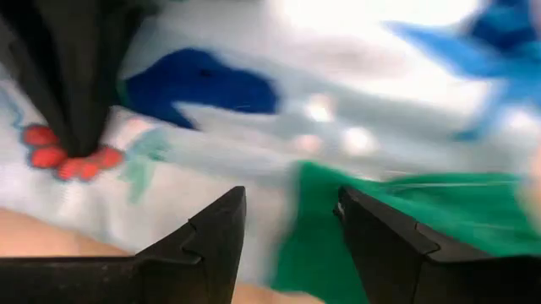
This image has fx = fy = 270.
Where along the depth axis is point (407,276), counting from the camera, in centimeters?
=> 6.3 centimeters
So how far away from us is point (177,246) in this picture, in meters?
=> 0.060 meters
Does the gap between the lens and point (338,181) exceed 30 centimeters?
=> no
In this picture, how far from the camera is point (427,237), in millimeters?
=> 66 millimeters
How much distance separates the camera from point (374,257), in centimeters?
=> 7.9 centimeters
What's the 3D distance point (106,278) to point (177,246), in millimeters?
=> 26 millimeters
